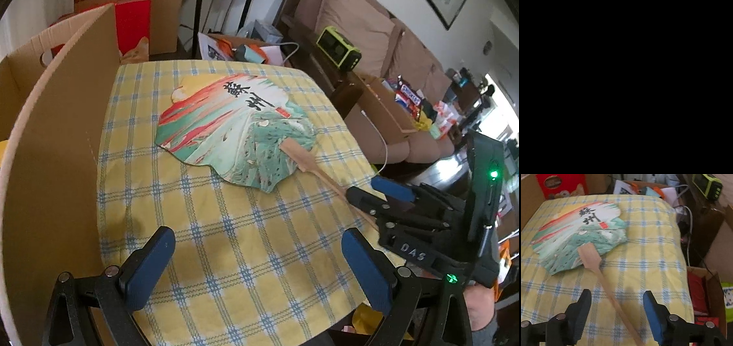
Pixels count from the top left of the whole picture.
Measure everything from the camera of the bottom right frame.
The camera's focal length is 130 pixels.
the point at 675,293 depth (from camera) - 6.2 inches.
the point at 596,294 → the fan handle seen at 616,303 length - 1.1 inches.
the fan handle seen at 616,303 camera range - 5.9 inches.
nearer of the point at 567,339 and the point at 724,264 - The point at 567,339.
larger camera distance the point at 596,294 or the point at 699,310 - The point at 699,310.
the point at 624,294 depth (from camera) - 6.3 inches.
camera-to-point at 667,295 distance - 6.2 inches.
